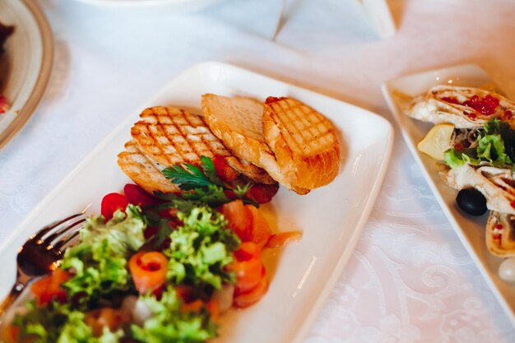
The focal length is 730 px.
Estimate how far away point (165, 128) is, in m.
0.580
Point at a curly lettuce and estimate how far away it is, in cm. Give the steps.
Position in the image: (104, 256)
Edge pixels: (75, 298), (136, 206)
Apparent size = √((136 - 75)² + (298 - 206)²) = 110 px
True size ≈ 7.2 cm
Depth = focal length × true size / apparent size = 730 × 7.2 / 110 = 47.8 cm
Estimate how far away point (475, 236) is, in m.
0.535
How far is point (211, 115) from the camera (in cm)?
57.7
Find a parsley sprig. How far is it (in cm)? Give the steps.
Position in the image: (201, 186)
Edge pixels: (164, 176), (258, 205)
Apparent size = √((258 - 164)² + (205 - 176)²) = 98 px
True size ≈ 7.2 cm
Depth = focal length × true size / apparent size = 730 × 7.2 / 98 = 53.6 cm
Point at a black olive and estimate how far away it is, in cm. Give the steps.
Position in the image: (471, 201)
Edge pixels: (457, 193), (485, 210)
Apparent size = √((485 - 457)² + (210 - 193)²) = 33 px
True size ≈ 2.4 cm
Depth = focal length × true size / apparent size = 730 × 2.4 / 33 = 53.1 cm
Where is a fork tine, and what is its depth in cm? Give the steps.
Position in the image: (53, 226)
Edge pixels: (30, 238), (81, 213)
Apparent size = √((81 - 30)² + (238 - 213)²) = 57 px
True size ≈ 4.0 cm
Depth = focal length × true size / apparent size = 730 × 4.0 / 57 = 51.2 cm
